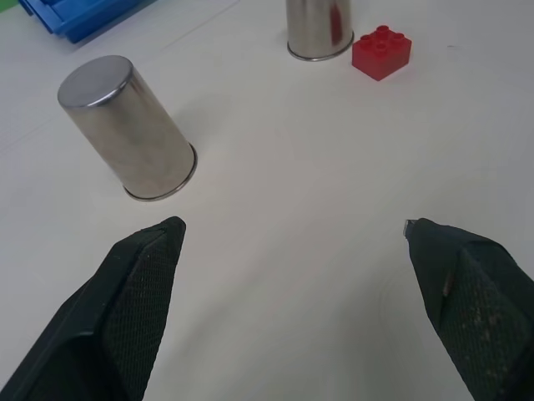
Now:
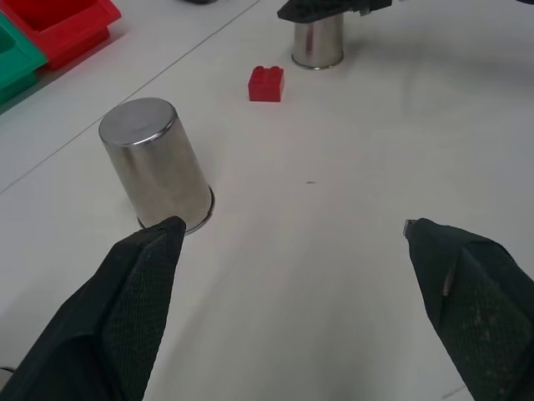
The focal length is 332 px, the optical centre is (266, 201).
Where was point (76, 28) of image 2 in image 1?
out of view
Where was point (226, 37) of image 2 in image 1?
out of view
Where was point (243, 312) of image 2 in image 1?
[364, 135]
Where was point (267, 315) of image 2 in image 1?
[386, 140]
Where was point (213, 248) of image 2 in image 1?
[345, 89]
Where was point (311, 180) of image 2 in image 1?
[456, 44]
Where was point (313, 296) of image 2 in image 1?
[434, 133]
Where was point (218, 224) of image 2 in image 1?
[353, 72]
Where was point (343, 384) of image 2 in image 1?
[448, 193]
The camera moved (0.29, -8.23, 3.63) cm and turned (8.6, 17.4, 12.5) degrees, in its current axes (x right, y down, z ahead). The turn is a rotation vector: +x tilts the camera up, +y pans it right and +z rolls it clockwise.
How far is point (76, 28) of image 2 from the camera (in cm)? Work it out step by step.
Same point in image 1: out of view, so can't triangulate
Depth ≈ 39.4 cm
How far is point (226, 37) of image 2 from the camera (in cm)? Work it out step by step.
Same point in image 1: out of view, so can't triangulate
Depth ≈ 42.1 cm
